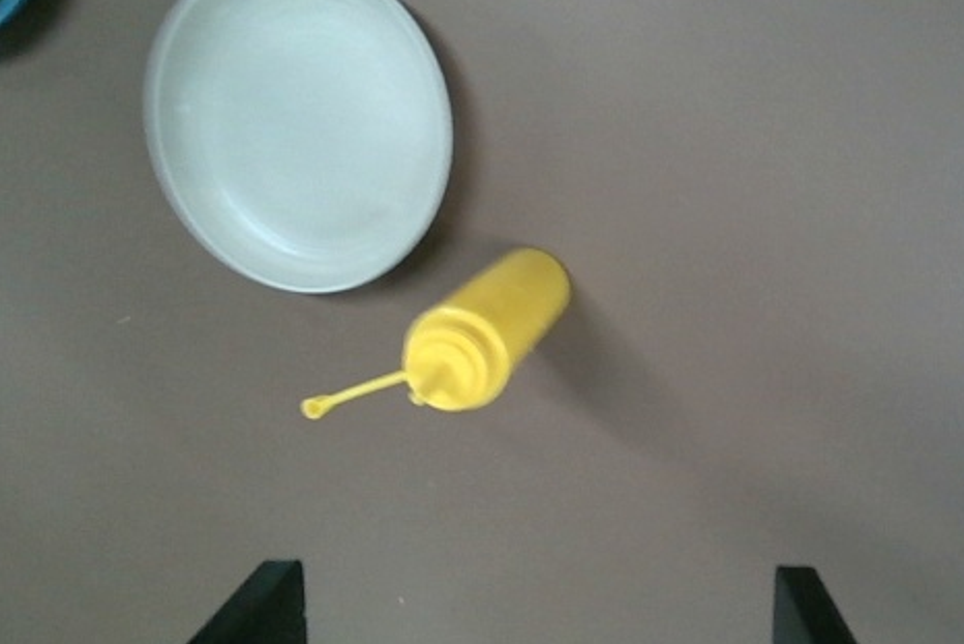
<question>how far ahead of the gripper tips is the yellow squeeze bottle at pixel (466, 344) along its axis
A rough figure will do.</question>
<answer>about 18 centimetres</answer>
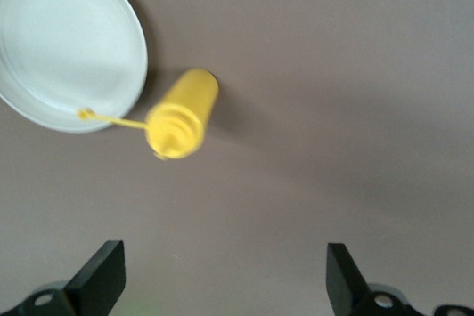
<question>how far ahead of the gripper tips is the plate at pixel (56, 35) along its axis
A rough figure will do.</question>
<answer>about 25 centimetres</answer>
